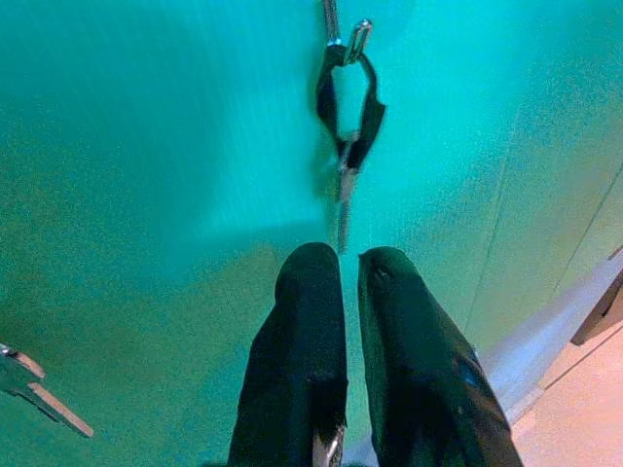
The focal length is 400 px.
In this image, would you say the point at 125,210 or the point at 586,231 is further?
the point at 586,231

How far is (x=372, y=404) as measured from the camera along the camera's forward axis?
74 mm

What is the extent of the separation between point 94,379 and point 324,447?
0.084 meters

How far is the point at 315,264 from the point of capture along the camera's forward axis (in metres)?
0.085

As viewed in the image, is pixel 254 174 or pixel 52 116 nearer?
pixel 52 116

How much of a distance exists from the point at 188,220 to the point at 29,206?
0.032 meters

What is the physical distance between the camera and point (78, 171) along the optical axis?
0.080 metres

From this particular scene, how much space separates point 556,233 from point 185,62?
0.270 metres

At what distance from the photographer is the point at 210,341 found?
130mm

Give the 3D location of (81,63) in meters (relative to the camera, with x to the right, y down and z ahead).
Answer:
(-0.041, -0.030, 0.070)

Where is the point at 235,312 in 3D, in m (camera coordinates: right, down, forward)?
(-0.026, 0.026, 0.127)

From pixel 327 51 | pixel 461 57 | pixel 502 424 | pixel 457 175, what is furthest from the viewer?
pixel 457 175

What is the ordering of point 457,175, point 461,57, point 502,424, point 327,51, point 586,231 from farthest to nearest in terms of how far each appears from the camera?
point 586,231 → point 457,175 → point 461,57 → point 327,51 → point 502,424

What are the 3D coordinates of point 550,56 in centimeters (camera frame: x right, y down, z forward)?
(8.4, -6.2, 14.0)

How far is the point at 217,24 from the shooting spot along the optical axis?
7.6 cm

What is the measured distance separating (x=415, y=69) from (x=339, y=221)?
0.048 metres

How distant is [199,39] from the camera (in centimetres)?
7.6

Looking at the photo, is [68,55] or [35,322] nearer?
[68,55]

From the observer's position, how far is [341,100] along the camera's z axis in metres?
0.097

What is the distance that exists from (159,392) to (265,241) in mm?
66

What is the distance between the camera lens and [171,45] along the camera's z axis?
7.5 centimetres

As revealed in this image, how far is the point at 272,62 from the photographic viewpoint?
0.279ft

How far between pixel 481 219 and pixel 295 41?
13.2 cm
